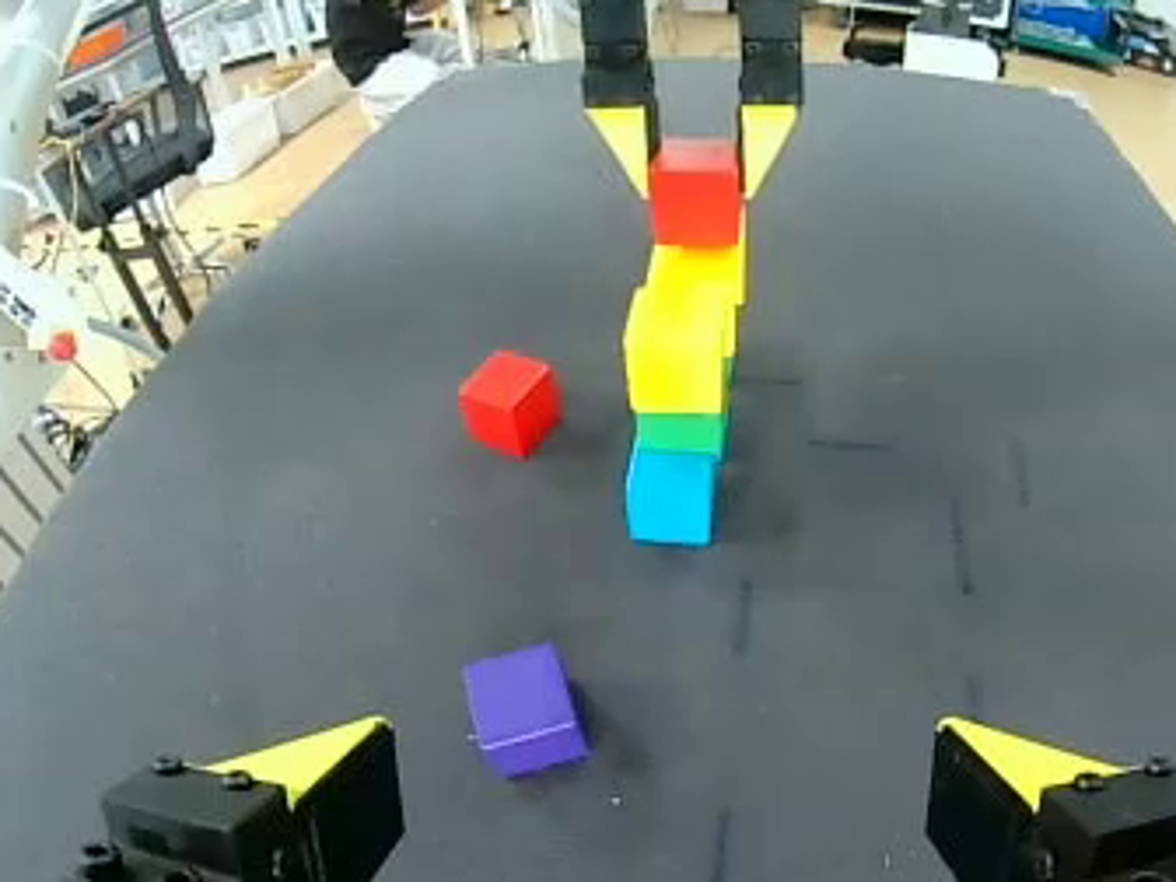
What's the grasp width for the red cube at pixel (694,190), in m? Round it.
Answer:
Around 0.03 metres across.
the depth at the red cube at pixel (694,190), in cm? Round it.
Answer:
I'd say 24 centimetres.
